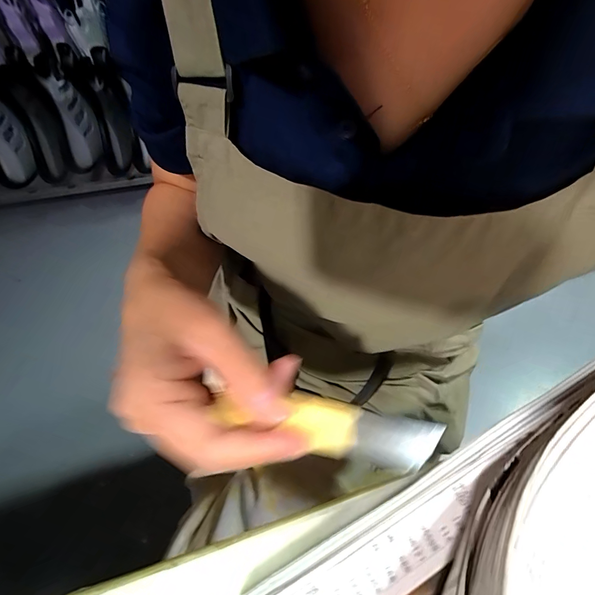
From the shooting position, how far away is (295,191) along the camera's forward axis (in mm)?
181

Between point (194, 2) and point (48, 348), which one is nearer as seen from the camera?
point (194, 2)

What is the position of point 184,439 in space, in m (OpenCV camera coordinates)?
(-0.046, 0.057, 0.143)

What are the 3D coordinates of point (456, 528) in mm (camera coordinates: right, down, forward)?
(69, 101, 156)

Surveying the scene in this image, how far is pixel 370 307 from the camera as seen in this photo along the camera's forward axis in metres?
0.231

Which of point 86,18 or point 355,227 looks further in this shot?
point 86,18

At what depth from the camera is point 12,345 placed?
130.9 cm

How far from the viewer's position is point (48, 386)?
1.466m

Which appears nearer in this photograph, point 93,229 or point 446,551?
point 446,551

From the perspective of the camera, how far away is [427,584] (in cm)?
14.6

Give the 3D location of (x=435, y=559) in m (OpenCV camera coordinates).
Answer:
(0.058, 0.110, 0.150)

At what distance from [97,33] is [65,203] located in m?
0.660

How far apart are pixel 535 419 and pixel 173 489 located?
3.291ft

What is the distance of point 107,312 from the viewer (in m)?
1.695

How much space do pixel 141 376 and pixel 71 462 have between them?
76.56 inches

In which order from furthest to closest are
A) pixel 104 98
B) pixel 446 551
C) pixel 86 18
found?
pixel 86 18 → pixel 104 98 → pixel 446 551

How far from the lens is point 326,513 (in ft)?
0.620

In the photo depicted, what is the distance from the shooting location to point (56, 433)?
5.242ft

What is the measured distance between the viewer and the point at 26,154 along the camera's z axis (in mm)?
1267

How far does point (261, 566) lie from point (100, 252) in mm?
1694

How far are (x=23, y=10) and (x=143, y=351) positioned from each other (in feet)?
6.359

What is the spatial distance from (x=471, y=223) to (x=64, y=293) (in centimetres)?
169.1

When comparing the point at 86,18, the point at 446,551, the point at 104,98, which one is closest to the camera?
the point at 446,551
